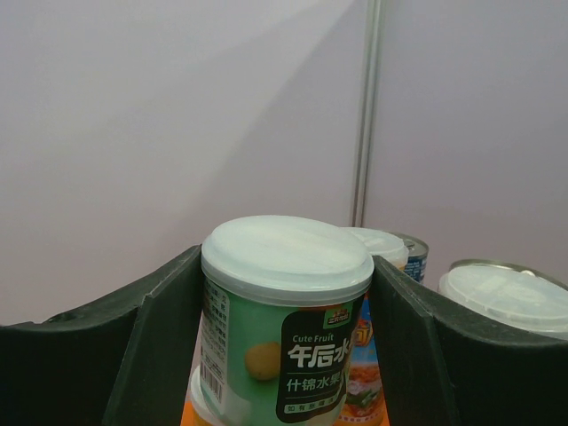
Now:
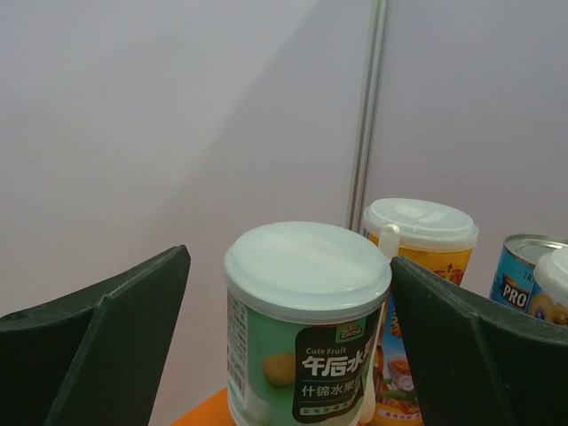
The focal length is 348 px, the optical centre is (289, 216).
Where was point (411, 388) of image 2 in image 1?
[357, 391]
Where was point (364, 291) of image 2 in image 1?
moved
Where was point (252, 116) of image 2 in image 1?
[251, 156]
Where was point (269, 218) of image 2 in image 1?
hidden
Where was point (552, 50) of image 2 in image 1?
[525, 93]
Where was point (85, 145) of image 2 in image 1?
[101, 182]
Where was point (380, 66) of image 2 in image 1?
[373, 108]
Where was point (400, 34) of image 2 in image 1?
[390, 79]
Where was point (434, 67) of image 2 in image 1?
[422, 109]
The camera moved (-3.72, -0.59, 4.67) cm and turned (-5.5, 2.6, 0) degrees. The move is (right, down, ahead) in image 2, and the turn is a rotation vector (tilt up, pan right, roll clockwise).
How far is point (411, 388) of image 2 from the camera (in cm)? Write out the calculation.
Match in image 1: (357, 391)
Lens distortion: small
Without the rotation = (357, 391) rotated by (5.5, -2.6, 0) degrees = (338, 350)
Parallax in x = 338 − 411 = -73 px
Pixels from centre = 338 − 289 = 49 px
Depth = (focal length × move right − pixels from centre × move ahead) / parallax = (348 × (-3.72) − 49 × 4.67) / (-73) = (-1294.56 − 228.83) / (-73) = -1523.39 / (-73) = 20.9 cm
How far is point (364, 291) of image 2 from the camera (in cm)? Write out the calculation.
Match in image 1: it moved, so can't triangulate
Depth ≈ 12.4 cm
